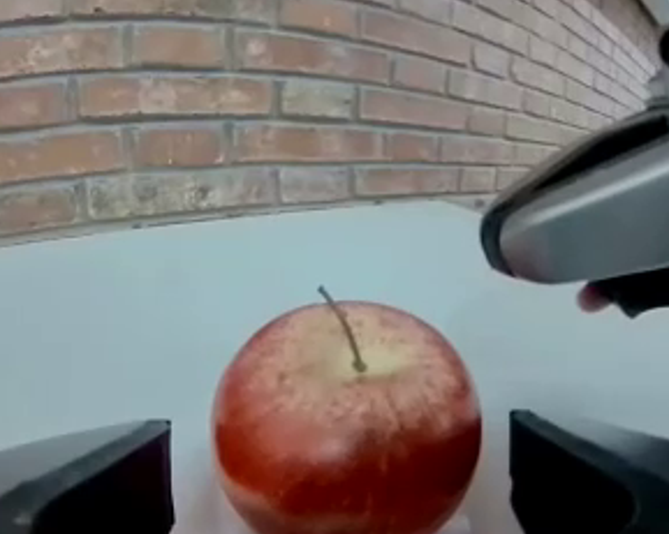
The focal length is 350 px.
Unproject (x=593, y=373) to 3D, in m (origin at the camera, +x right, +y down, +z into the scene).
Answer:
(0.177, 0.074, 0.200)

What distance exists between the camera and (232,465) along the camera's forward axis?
75 mm

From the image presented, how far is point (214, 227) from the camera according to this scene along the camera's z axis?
423 millimetres

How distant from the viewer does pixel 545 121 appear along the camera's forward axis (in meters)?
0.711

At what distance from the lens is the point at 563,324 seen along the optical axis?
25.2 cm

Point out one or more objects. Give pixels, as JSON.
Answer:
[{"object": "red apple", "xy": [348, 428]}]

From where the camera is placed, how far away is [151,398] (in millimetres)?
174

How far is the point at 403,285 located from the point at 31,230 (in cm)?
42.3

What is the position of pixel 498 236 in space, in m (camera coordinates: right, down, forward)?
(0.052, -0.010, 0.103)

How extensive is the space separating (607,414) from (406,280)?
19.6 centimetres

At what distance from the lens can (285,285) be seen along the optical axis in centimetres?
30.1

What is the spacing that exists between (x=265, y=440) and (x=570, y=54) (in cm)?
102.8

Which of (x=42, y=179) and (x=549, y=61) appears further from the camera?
(x=549, y=61)

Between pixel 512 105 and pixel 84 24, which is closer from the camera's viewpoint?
pixel 84 24

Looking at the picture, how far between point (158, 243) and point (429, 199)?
0.455 meters

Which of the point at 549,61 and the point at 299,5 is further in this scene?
the point at 549,61

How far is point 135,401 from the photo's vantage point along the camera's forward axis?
17.0 cm

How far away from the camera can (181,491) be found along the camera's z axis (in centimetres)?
13.0
